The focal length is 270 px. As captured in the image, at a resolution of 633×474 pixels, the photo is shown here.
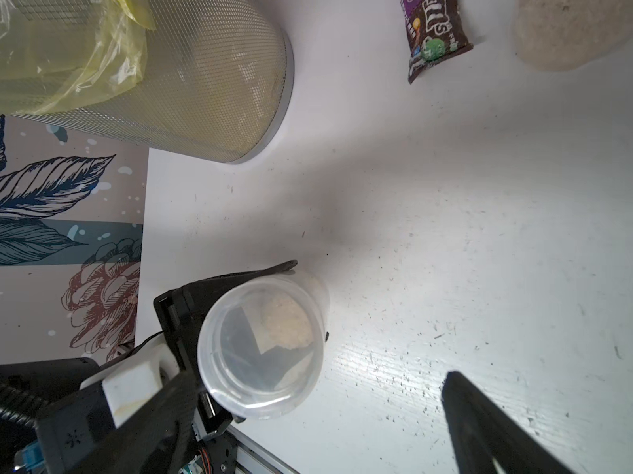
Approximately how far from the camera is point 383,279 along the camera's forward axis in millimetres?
292

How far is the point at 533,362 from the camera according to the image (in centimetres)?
22.1

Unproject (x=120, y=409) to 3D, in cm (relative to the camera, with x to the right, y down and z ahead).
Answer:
(-8.3, 6.8, 11.4)

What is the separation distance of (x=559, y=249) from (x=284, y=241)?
287 mm

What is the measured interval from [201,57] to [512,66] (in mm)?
292

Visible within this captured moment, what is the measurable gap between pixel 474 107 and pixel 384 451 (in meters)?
0.340

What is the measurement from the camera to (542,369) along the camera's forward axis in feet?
0.713

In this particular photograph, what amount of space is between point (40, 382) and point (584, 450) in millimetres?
382

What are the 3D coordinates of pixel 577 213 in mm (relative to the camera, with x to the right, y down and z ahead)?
(207, -18, 207)

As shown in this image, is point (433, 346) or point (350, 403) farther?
point (350, 403)

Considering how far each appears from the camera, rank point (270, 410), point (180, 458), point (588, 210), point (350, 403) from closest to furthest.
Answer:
point (180, 458) < point (270, 410) < point (588, 210) < point (350, 403)

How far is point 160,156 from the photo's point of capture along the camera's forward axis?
21.95 inches

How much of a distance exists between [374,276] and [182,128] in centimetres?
26.5

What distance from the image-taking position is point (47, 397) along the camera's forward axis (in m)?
0.164

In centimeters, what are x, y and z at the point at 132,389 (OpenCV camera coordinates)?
(-8.0, 6.2, 11.7)

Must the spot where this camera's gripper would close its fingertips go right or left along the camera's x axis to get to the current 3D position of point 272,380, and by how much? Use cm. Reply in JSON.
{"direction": "left", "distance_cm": 2.1}

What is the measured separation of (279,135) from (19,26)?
0.255 metres

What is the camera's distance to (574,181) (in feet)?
0.685

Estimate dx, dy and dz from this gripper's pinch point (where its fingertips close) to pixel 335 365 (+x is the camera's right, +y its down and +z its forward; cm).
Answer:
(2.2, 9.5, 22.6)

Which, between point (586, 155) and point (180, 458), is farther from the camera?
point (586, 155)

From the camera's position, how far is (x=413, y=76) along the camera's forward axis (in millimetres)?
263

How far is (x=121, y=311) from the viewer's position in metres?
0.635

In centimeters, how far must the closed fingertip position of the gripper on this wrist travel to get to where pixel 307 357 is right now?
2.3

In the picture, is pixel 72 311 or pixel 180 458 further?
pixel 72 311

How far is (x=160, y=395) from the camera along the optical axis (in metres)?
0.080

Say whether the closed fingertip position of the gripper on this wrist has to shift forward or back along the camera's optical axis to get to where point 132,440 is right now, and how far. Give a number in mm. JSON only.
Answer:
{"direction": "back", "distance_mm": 30}

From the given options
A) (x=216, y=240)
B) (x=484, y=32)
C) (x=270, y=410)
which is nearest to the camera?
(x=270, y=410)
